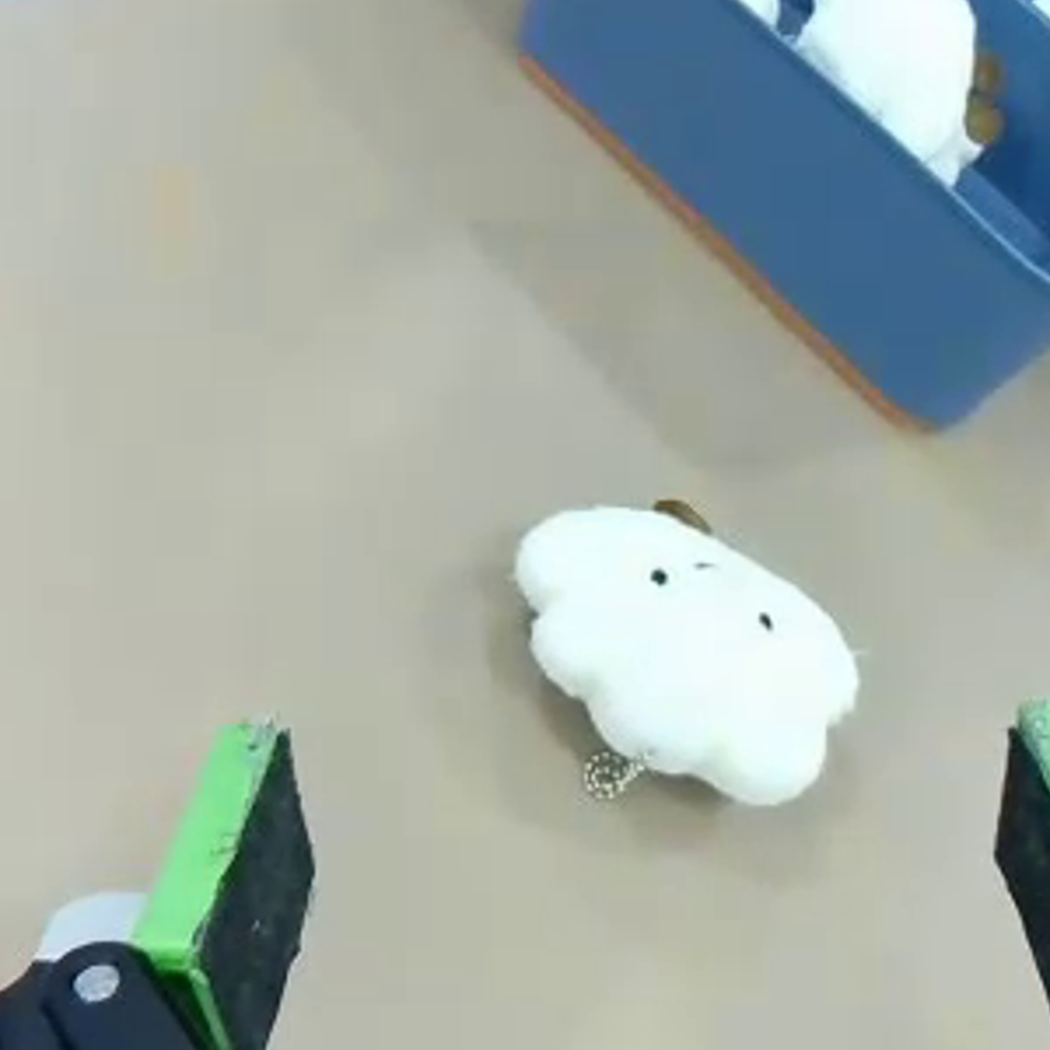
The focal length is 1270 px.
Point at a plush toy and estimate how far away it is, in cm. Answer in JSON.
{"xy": [691, 652], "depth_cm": 32.6}
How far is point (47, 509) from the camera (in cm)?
31.9
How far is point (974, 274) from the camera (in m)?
0.434
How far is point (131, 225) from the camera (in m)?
0.387
